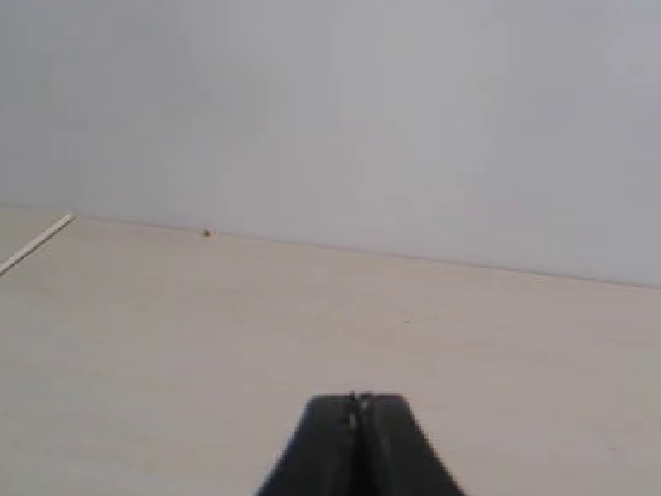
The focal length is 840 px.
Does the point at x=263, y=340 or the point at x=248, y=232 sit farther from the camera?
The point at x=248, y=232
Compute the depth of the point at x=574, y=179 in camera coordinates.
647 mm
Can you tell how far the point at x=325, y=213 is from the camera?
700 mm
